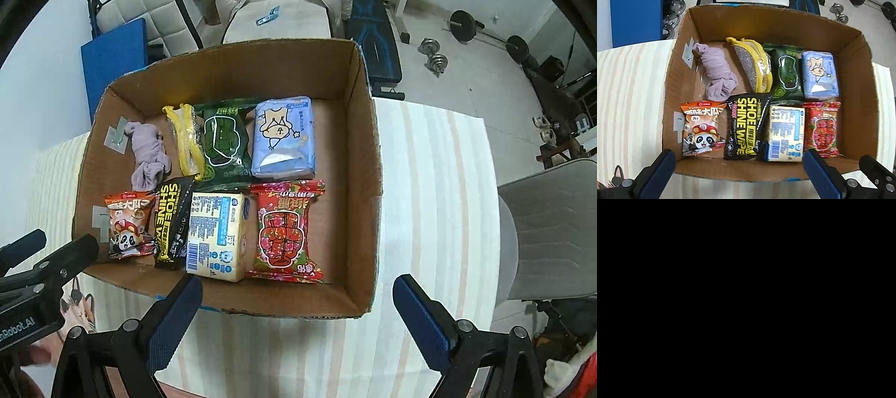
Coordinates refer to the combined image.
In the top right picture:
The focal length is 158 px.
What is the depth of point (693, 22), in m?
0.24
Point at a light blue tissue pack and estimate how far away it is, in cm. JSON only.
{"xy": [819, 71], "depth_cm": 26.5}
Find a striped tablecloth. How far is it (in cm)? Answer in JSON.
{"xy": [610, 96], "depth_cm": 29.5}
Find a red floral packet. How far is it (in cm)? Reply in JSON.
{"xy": [822, 128], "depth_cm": 24.9}
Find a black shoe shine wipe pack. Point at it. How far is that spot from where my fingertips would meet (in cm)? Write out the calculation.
Where the fingertips would meet: pixel (738, 144), depth ≈ 13.1 cm
Black shoe shine wipe pack: pixel (746, 127), depth ≈ 24.8 cm
Ahead = object depth - fingertip depth = 24.8 - 13.1 = 11.7 cm
Right of the fingertips ≈ 1.3 cm
Down from the fingertips ≈ 0.4 cm
Distance = √(ahead² + right² + down²) = √(11.7² + 1.3² + 0.4²) = 11.8 cm
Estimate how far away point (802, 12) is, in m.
0.21
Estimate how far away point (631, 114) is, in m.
0.29
